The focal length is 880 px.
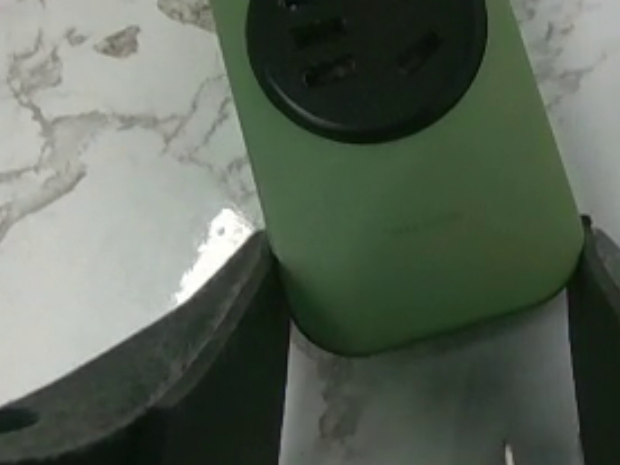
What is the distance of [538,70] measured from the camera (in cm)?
15.7

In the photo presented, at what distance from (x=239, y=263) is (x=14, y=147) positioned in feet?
0.214

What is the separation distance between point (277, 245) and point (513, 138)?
0.126 feet

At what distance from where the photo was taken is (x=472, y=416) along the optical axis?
15.5 centimetres

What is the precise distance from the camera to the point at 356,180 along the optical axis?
13.1cm

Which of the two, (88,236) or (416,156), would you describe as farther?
(88,236)

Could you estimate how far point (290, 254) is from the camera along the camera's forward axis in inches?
5.22

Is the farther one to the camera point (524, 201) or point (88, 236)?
point (88, 236)

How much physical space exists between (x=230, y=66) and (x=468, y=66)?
3.7 cm

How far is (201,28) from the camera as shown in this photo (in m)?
0.169

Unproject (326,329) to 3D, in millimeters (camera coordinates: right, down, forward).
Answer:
(3, 14, 131)

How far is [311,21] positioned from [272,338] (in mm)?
47

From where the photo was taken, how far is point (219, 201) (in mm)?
166

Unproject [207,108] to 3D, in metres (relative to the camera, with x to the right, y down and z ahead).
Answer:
(-0.019, -0.023, 0.167)

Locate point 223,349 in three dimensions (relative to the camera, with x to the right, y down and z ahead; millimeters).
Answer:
(-9, 12, 99)

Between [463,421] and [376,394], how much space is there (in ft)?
0.052

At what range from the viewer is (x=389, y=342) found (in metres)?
0.129

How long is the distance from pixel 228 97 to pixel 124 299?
41mm

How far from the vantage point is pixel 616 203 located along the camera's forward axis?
0.502ft

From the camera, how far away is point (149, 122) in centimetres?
16.9

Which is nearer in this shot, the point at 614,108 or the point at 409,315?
the point at 409,315
